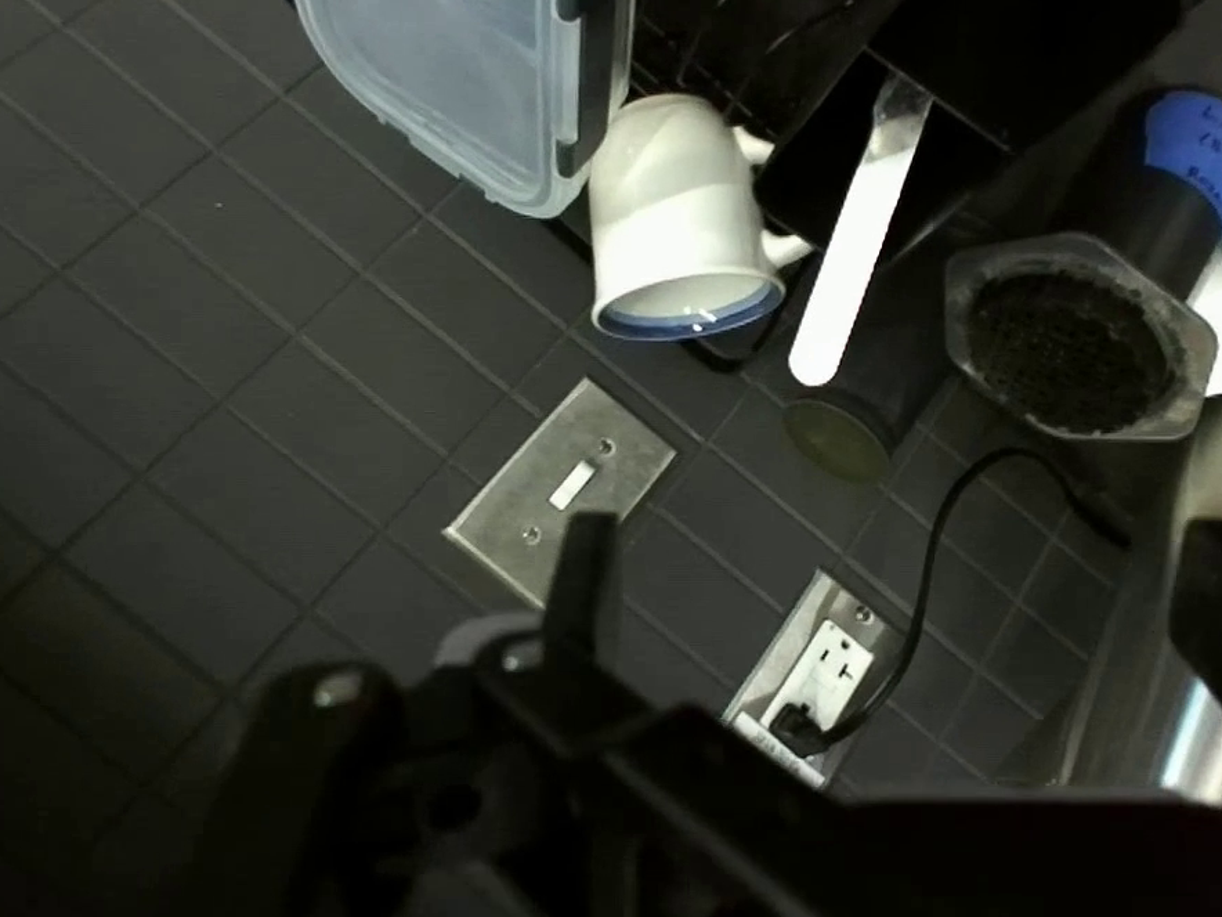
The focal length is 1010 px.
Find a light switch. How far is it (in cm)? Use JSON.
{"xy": [560, 493], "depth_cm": 52.1}
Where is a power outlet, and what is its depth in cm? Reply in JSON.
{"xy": [816, 678], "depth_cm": 52.9}
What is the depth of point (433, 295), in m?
0.531
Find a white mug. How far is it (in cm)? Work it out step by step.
Position in the image: (679, 221)
Opposite edges: (637, 99), (696, 337)
Apparent size = sqrt((696 - 637)^2 + (337 - 99)^2) = 245 px
True size ≈ 11.6 cm
Distance = focal length * true size / apparent size = 1010 * 11.6 / 245 = 47.8 cm
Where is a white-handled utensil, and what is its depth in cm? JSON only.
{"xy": [856, 244], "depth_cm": 34.1}
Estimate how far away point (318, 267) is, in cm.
51.7
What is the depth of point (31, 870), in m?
0.412
